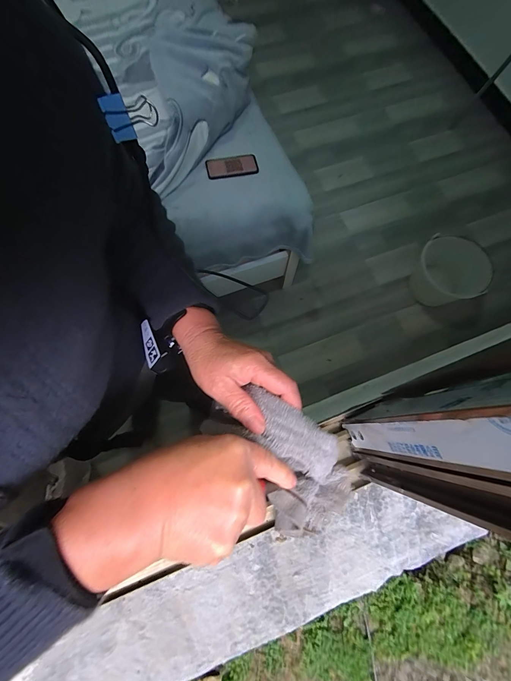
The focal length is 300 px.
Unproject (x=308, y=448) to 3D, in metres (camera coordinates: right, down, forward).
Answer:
(0.046, 0.094, 0.263)

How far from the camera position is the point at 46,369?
19.7cm

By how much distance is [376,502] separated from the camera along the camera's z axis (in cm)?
31.4

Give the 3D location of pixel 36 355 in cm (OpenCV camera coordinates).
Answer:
(-13.8, 0.9, 19.0)

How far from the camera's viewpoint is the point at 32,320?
184mm

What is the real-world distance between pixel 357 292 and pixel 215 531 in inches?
54.93

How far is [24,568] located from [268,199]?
3.293ft

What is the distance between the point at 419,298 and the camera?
1.45m

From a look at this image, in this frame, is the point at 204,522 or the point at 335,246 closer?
the point at 204,522

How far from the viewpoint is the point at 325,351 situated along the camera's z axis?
1.31 meters

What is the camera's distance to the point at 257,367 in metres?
0.27

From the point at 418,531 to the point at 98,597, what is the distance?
29.4cm

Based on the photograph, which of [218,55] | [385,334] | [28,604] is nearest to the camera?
[28,604]

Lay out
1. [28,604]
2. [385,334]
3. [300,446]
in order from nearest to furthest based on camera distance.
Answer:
[28,604] → [300,446] → [385,334]

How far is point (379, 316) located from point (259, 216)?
0.78 meters

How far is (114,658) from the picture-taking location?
0.27 metres

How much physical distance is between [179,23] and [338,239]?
104.2 centimetres

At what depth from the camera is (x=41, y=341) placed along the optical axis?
190 millimetres

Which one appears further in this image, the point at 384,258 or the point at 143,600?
the point at 384,258

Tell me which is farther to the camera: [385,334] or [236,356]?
[385,334]

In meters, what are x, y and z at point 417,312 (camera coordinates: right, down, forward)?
(0.763, -0.131, 1.419)

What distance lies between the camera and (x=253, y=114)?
3.409 feet

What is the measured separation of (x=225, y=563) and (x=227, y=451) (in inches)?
6.30
